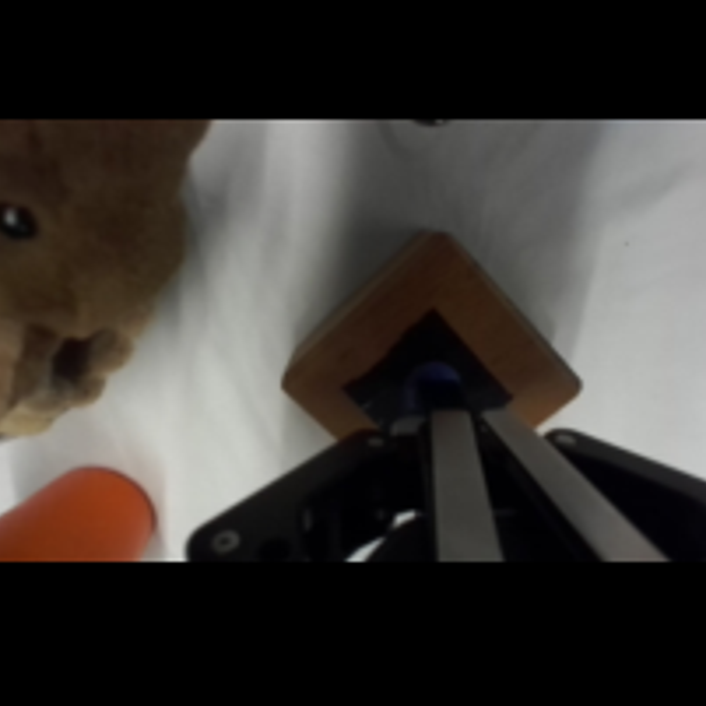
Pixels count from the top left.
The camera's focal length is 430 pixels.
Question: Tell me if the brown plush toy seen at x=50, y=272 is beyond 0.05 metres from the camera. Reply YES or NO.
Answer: YES

